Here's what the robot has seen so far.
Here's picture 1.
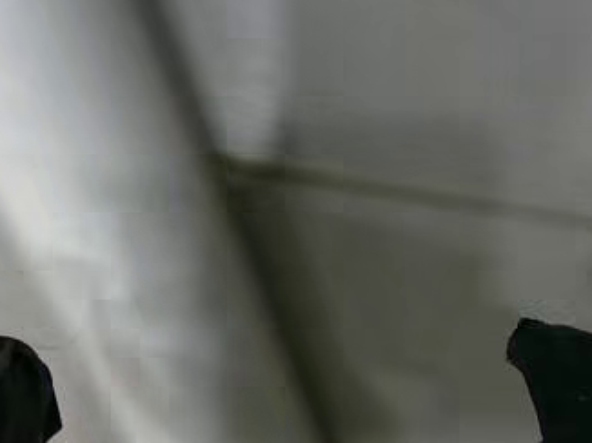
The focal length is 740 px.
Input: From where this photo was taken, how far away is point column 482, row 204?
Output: about 6.3 inches
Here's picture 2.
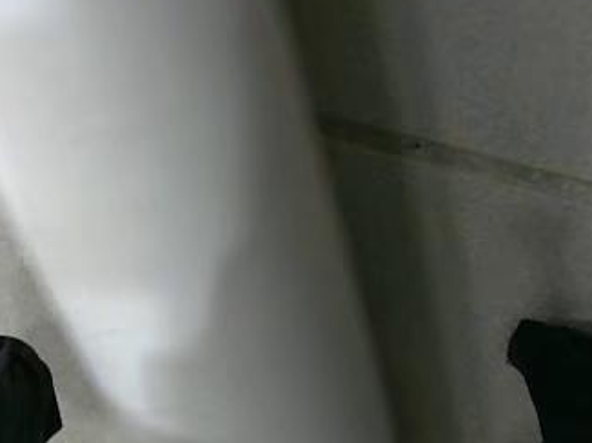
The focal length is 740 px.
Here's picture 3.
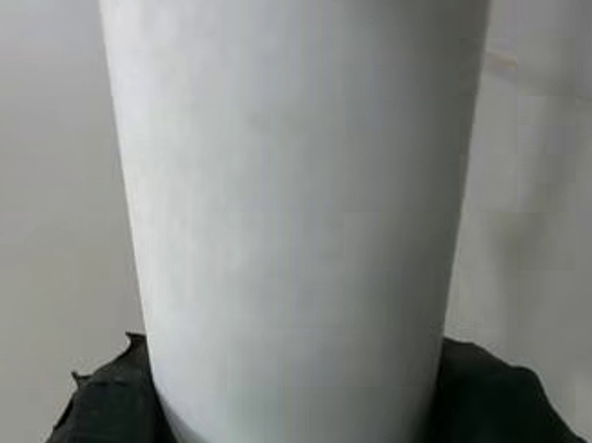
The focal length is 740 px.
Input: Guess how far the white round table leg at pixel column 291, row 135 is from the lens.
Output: about 2.4 inches
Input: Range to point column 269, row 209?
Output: about 2.5 inches
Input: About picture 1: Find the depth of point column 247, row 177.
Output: about 6.4 inches
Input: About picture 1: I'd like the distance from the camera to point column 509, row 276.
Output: about 6.4 inches
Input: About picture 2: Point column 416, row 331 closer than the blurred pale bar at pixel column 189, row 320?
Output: no
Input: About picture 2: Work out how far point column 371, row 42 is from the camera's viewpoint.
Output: about 3.5 inches
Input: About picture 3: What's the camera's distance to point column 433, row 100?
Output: about 2.5 inches
